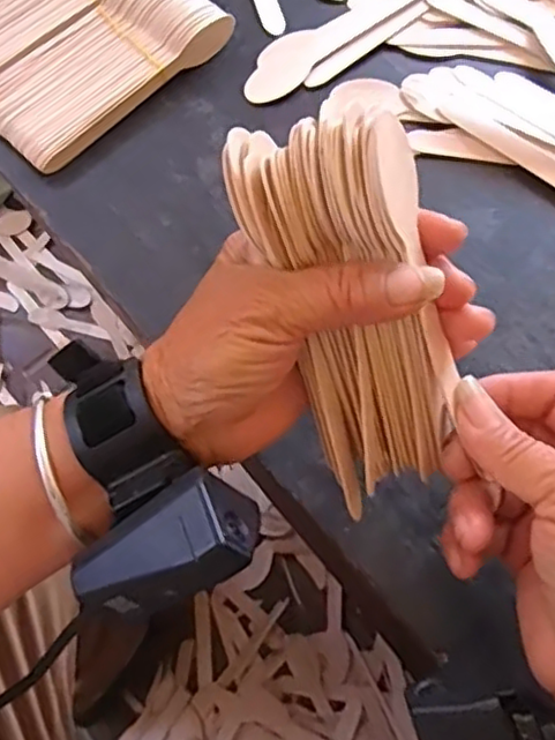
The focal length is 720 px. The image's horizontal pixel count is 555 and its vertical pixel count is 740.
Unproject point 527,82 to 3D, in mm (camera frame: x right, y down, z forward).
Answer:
(157, -182, 446)

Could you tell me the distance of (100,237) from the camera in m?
0.42

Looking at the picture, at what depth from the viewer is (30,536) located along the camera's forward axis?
29.5 centimetres

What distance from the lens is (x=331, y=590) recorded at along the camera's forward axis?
79.9cm

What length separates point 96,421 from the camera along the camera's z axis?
279mm

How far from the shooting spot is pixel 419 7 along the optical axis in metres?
0.47

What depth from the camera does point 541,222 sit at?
42.3 cm

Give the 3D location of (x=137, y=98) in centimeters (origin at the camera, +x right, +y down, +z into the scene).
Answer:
(-9.1, -17.8, 44.4)

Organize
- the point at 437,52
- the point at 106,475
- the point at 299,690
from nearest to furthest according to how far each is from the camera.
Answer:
the point at 106,475 < the point at 437,52 < the point at 299,690

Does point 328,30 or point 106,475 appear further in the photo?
point 328,30

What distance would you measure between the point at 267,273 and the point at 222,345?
0.03 metres

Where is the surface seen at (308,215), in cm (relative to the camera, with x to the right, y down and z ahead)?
(1.1, -5.6, 25.5)

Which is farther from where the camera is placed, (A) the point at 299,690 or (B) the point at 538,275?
(A) the point at 299,690

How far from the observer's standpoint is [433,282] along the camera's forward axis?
0.834ft

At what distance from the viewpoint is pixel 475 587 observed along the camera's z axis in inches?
14.14

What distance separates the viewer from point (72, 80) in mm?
444

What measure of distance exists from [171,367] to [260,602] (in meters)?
0.58

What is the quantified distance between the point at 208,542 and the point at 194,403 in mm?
49

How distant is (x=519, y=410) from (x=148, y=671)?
0.60 metres

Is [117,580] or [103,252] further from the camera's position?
[103,252]

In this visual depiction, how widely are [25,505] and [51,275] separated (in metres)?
0.68

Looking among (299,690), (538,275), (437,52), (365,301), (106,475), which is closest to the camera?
(365,301)

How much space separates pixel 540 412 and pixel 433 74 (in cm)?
25.0
